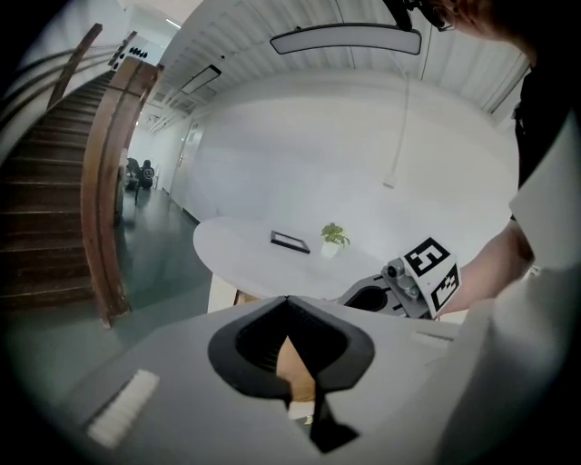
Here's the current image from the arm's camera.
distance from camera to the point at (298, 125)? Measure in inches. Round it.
That's 48 in.
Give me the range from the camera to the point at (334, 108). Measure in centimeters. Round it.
Maybe 103 cm.
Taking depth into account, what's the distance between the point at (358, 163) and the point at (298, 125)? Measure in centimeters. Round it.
roughly 74 cm
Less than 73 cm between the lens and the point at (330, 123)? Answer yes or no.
no
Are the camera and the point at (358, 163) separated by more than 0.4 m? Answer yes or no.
yes
